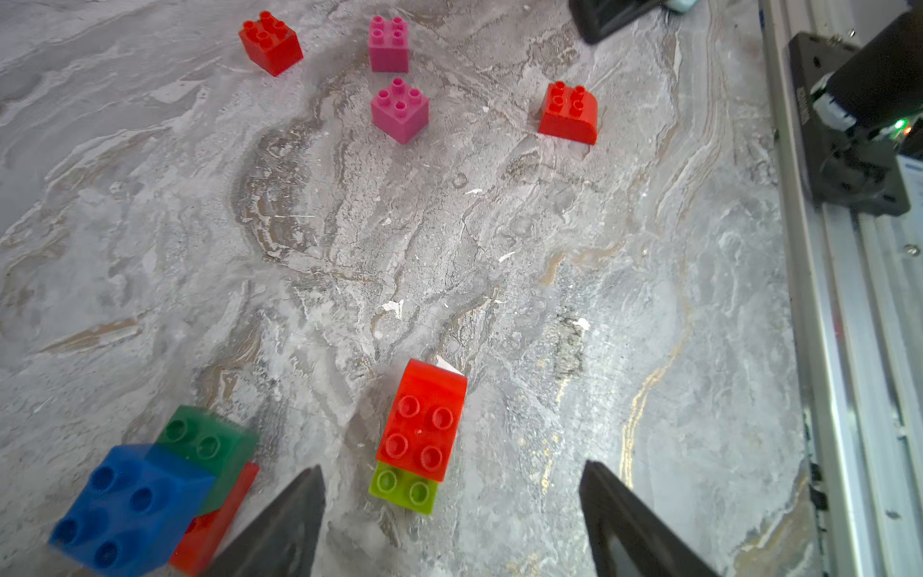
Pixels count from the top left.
Operator: What is the fingertip distance to the pink brick at <399, 105>? A rough figure will do. Don't use digits.
Robot: two hundred thirty millimetres
Operator: Is the red lego brick at <418, 439> sitting left or right of the fingertips?
Robot: left
Operator: In the wrist view, how should the gripper be shifted to sit in line with the blue brick at <123, 525>? A rough figure will do. Don't use digits.
Robot: one hundred fourteen millimetres left and twenty-nine millimetres down
Operator: Ignoring left-right and up-down, how far ahead of the fingers along the approach axis is the dark green brick at <200, 435>? A rough figure will do. Don't use digits.
Robot: thirty-eight millimetres
Operator: distance left right from fingers to the dark green brick at <200, 435>? A rough figure will do. Don't use digits.
Robot: one hundred eleven millimetres left
Operator: how far forward must the claw go to be level with the red lego brick at <418, 439>
A rough figure will do. Don't use digits.
Robot: forty millimetres
